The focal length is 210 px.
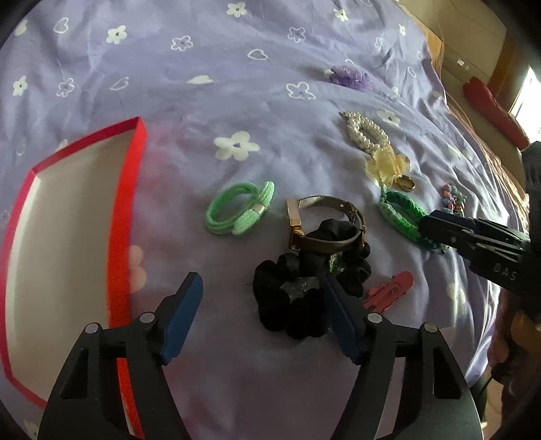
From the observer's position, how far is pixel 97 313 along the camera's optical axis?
0.359ft

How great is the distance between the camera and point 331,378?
0.095m

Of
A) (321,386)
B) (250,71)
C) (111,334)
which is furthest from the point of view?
(250,71)

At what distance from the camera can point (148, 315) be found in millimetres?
72

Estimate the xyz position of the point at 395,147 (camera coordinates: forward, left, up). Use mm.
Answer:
(209, -168, 93)

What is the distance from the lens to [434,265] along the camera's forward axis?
0.447ft

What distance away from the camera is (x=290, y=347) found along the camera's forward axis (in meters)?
0.108

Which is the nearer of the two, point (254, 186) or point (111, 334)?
point (111, 334)

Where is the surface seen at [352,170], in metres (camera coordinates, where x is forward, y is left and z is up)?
(0.186, -0.089, 0.051)

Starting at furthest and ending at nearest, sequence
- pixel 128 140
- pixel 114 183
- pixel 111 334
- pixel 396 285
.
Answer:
1. pixel 128 140
2. pixel 114 183
3. pixel 396 285
4. pixel 111 334

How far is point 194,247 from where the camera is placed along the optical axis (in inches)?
5.56

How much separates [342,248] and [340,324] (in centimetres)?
5.5

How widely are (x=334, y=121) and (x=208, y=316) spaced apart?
239 mm

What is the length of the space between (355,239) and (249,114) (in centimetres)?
17.3

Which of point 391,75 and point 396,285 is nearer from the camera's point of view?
point 396,285

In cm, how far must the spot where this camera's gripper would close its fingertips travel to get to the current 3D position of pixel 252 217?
3.9

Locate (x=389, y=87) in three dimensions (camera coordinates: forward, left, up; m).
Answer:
(0.385, -0.337, 0.353)

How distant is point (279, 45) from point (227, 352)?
1.591 ft

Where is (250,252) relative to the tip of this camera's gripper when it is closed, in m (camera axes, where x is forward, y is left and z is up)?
(0.011, 0.007, 0.014)

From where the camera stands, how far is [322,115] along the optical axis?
0.727ft

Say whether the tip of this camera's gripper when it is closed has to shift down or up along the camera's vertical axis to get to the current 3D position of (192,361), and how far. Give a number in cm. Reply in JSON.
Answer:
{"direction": "down", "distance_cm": 4.8}

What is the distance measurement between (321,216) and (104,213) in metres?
0.188

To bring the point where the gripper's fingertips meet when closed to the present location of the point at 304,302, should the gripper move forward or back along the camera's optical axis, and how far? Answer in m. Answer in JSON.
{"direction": "back", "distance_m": 0.023}

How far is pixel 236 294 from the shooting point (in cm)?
12.6

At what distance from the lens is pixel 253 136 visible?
19.4 cm

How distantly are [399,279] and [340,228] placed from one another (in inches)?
2.34
